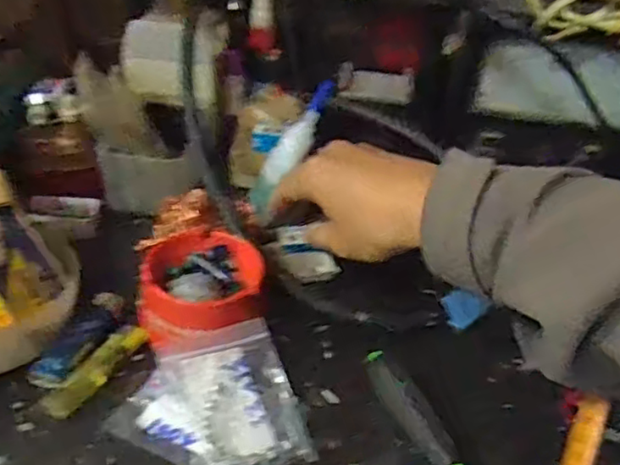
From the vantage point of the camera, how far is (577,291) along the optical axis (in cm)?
28.0

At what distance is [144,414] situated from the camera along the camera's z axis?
1.227ft

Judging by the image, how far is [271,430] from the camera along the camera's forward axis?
365mm

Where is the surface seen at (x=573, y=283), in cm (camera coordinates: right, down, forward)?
(11.6, 2.2, 28.2)

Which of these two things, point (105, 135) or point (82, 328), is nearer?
point (82, 328)

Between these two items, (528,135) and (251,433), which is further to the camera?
(528,135)

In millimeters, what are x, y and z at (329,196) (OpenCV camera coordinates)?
(12, -22, 384)

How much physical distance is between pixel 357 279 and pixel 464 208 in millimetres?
177

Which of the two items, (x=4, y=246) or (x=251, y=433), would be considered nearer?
(x=251, y=433)

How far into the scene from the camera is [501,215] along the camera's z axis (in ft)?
1.00

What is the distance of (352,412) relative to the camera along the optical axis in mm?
400

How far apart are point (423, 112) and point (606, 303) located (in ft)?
1.36

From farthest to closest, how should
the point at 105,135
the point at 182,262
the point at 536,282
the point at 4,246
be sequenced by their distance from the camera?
1. the point at 105,135
2. the point at 182,262
3. the point at 4,246
4. the point at 536,282

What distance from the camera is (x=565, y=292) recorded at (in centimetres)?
28.3

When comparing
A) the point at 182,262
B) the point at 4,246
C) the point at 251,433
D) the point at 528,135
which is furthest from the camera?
the point at 528,135

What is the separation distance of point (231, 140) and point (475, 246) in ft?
1.07

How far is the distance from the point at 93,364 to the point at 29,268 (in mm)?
75

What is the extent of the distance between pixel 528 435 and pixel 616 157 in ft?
0.87

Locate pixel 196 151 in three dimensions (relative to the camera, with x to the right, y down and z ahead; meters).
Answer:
(-0.085, -0.061, 0.483)

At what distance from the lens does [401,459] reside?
0.37m

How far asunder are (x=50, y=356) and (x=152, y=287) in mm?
76

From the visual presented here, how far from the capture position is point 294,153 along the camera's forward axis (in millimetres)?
497

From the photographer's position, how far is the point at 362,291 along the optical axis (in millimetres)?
479
